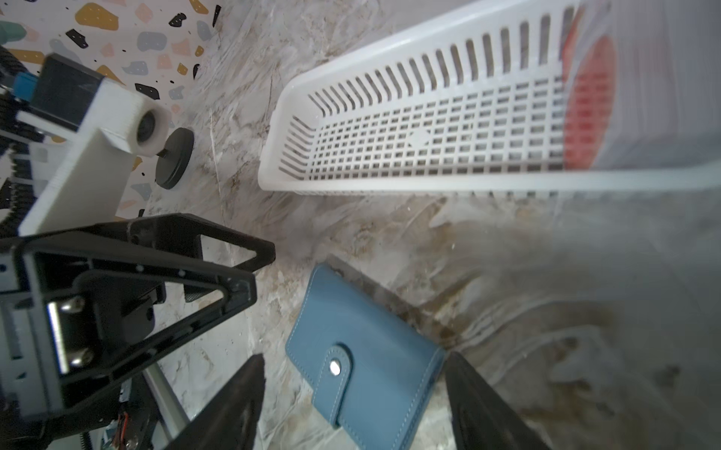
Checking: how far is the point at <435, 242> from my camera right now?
In camera coordinates, the point at <435, 242> has a depth of 165 millimetres.
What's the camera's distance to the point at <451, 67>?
Along the camera's viewing axis, the point at <451, 67> is 177 millimetres out.
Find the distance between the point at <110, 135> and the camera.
Measured from the camera, the point at <110, 135> is 129 millimetres away.
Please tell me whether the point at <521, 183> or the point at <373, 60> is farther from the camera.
Between the point at <521, 183> and the point at <373, 60>, the one lying at greater depth is the point at <373, 60>.
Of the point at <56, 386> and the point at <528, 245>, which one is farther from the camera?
Of the point at <528, 245> and the point at <56, 386>, the camera is farther from the point at <528, 245>.
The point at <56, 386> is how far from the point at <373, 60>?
The estimated distance from the point at <56, 386> to the point at <373, 60> is 234 millimetres.
